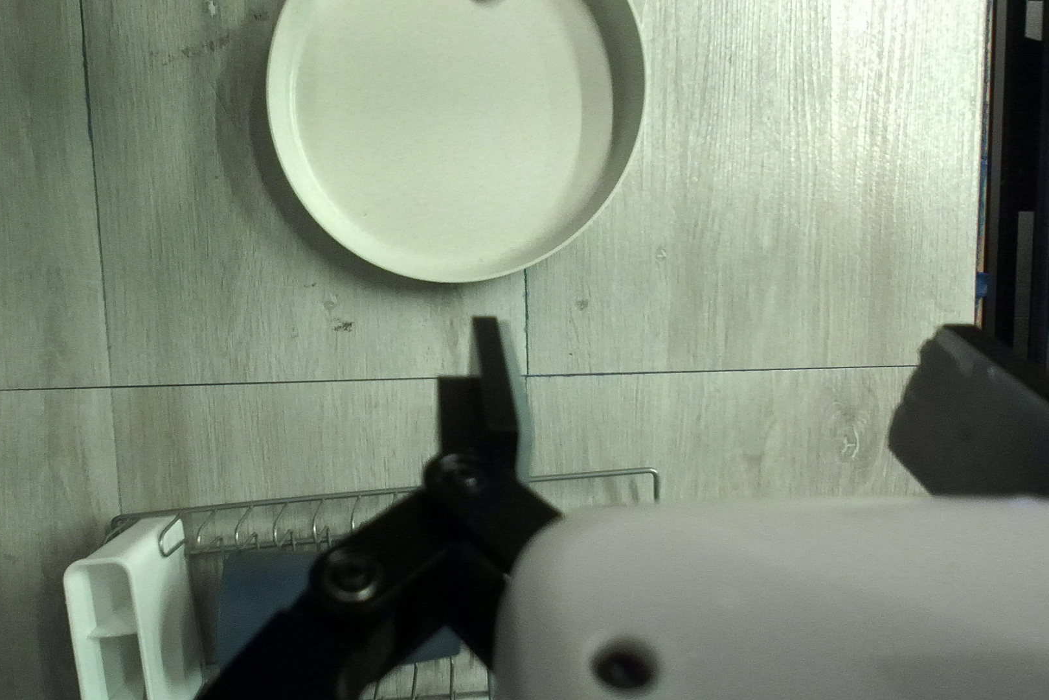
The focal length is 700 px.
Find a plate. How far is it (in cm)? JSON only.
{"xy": [454, 129], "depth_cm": 48.0}
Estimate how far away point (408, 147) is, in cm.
48.1
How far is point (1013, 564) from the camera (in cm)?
7.3
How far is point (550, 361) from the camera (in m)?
0.497
